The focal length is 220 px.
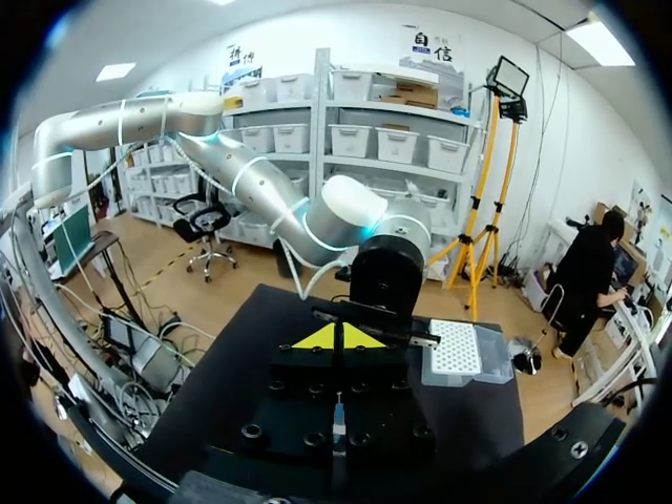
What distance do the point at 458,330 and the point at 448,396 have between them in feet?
0.46

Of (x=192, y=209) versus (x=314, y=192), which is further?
(x=192, y=209)

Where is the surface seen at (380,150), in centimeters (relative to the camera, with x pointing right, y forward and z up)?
(27.6, 141.3, 65.2)

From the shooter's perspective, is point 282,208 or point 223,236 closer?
point 282,208

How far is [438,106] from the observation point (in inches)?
59.78

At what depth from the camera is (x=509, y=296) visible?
1667mm

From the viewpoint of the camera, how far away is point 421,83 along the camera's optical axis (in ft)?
4.04

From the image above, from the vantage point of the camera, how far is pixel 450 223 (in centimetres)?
164.2

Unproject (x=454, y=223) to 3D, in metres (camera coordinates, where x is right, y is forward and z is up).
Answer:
(0.942, 1.663, 0.185)

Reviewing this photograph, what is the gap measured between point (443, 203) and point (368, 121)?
96.5cm

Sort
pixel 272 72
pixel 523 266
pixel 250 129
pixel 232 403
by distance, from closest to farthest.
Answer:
pixel 232 403 → pixel 250 129 → pixel 272 72 → pixel 523 266

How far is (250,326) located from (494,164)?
2166mm

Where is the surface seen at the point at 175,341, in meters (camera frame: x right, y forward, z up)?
(-1.113, 1.085, -0.652)

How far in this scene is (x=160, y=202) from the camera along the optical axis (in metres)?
2.38

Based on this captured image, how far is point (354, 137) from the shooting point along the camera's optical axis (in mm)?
1393

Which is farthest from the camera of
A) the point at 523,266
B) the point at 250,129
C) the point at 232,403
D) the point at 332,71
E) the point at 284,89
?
the point at 523,266

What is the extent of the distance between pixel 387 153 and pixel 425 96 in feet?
1.94

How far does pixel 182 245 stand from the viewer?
2.14m

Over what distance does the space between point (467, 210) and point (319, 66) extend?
57.70 inches

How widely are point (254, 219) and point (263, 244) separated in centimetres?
24.2

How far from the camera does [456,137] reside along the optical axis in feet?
5.15

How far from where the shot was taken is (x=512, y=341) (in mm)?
1199
